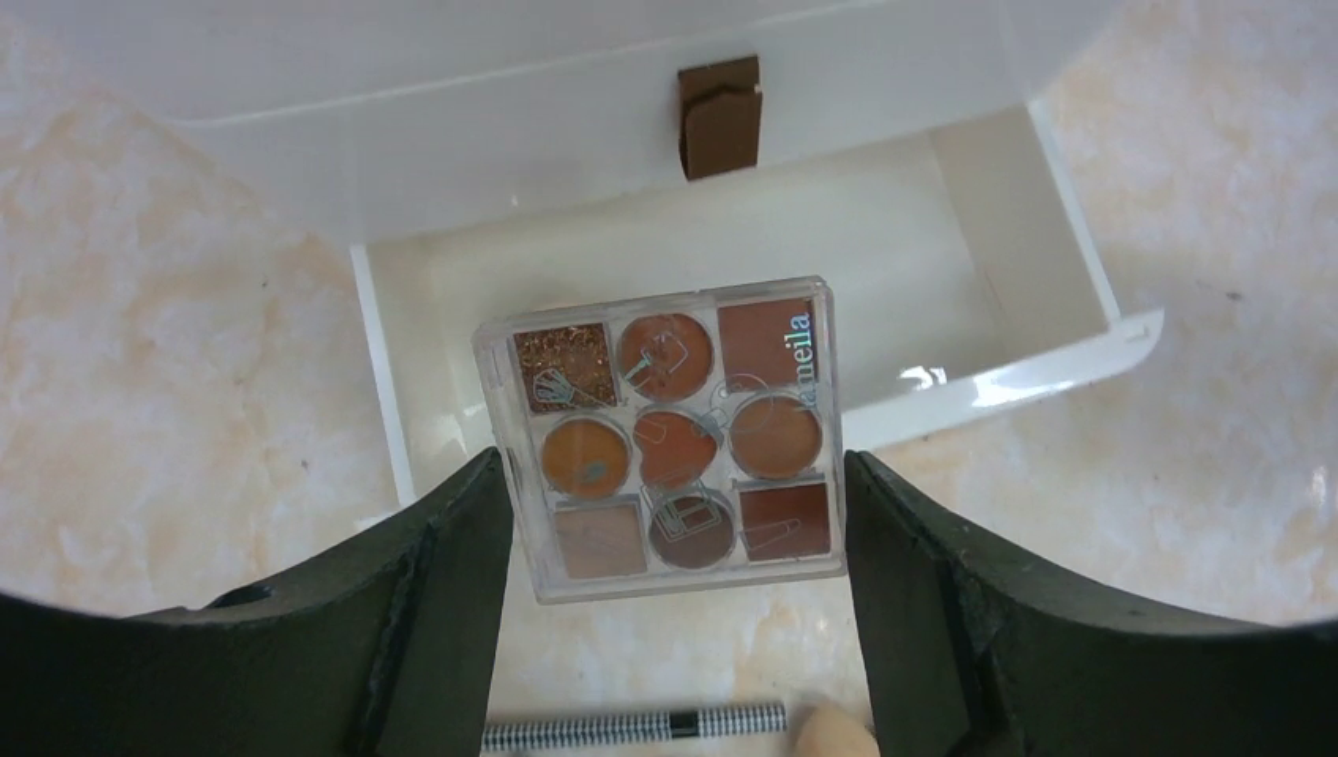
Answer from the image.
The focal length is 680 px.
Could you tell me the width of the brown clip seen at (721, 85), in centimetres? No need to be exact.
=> 2 cm
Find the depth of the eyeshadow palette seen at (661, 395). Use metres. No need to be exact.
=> 0.14 m
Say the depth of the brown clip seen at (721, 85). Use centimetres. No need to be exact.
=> 17 cm
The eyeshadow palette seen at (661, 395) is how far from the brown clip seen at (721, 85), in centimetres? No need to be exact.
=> 8 cm
